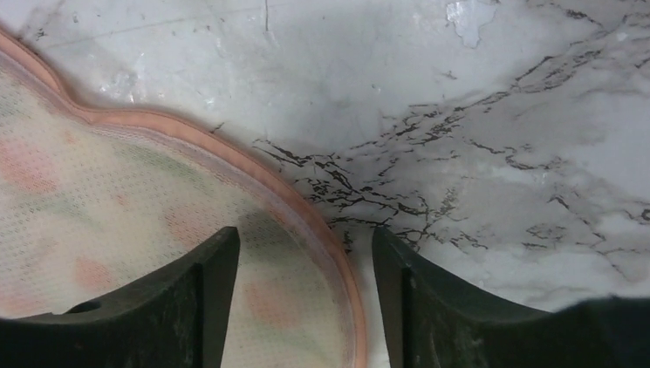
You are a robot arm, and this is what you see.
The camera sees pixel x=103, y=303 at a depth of 76 mm.
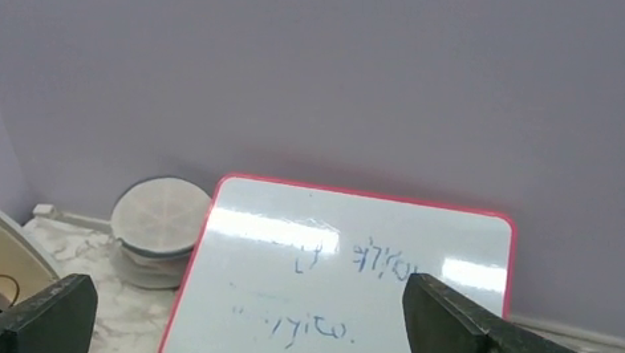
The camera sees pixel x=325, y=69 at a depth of 763 mm.
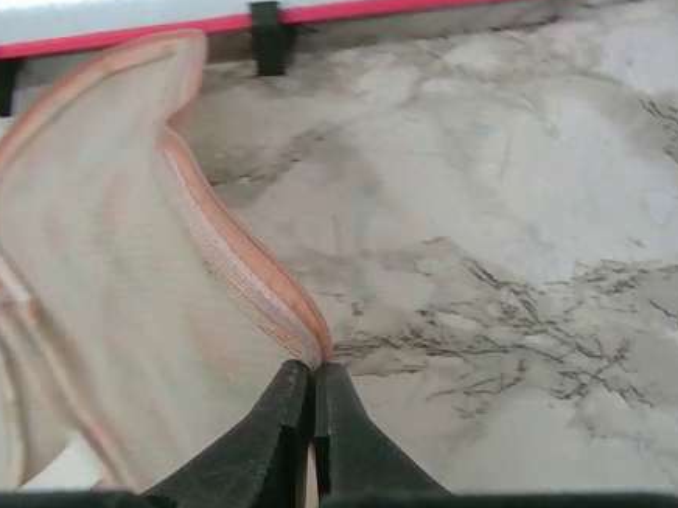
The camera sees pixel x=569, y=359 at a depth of 284 mm.
